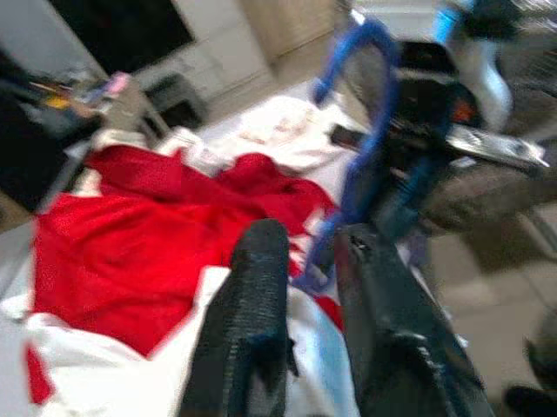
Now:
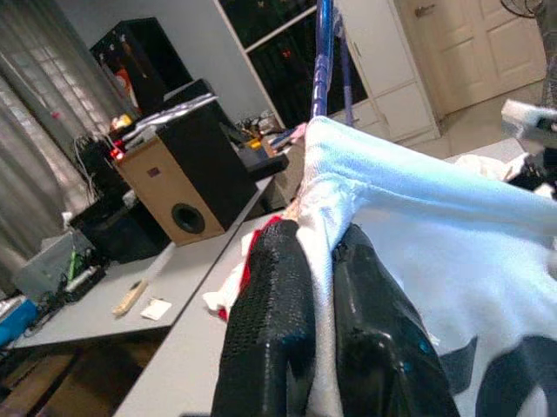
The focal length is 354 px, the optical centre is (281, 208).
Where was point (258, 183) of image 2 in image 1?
[68, 151]
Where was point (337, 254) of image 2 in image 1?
on the gripper
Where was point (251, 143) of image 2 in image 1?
[56, 103]
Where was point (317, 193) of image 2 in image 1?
moved
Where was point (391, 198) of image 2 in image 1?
moved
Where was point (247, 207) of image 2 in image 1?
[58, 181]
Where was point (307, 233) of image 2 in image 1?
moved
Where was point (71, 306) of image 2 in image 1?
out of view
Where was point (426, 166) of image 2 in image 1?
moved
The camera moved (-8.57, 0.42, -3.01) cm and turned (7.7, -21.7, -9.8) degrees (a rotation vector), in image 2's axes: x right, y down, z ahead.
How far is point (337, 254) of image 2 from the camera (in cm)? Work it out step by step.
In image 1: it moves with the camera, so can't triangulate
Depth ≈ 7.5 cm
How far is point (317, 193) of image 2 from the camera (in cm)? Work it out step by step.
In image 1: it moved, so can't triangulate
Depth ≈ 8.2 cm
